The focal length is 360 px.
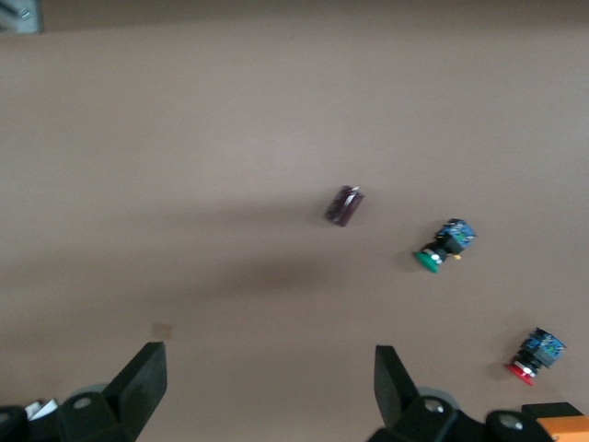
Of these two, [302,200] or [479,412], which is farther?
[479,412]

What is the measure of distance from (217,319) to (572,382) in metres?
0.554

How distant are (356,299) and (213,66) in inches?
14.94

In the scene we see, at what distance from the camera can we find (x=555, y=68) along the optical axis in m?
0.484

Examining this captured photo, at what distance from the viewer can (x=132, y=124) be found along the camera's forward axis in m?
0.479

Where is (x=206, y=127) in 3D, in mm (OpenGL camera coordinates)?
(-122, 129, -482)

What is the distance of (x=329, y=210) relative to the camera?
50.0 centimetres

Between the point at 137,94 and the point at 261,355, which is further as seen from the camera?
the point at 261,355

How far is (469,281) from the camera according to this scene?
52.1 cm

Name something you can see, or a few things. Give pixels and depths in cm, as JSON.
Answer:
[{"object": "green-capped button", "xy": [440, 249], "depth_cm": 48.8}]

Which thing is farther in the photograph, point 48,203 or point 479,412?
point 479,412

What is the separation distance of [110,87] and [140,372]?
0.461 m

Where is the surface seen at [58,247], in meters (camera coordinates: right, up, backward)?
(-0.336, -0.035, -0.498)

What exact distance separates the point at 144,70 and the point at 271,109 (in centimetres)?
17.5

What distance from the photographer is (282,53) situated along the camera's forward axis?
472 millimetres

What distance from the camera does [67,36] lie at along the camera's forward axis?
462mm

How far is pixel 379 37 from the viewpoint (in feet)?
1.551

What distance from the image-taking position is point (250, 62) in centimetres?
47.2
